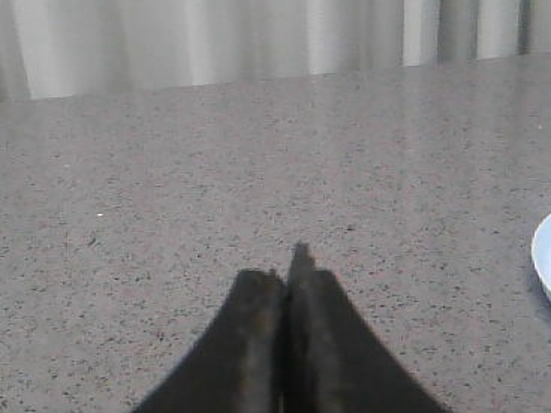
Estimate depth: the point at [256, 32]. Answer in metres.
0.810 m

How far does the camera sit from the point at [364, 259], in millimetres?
480 mm

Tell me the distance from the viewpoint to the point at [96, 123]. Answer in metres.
0.726 m

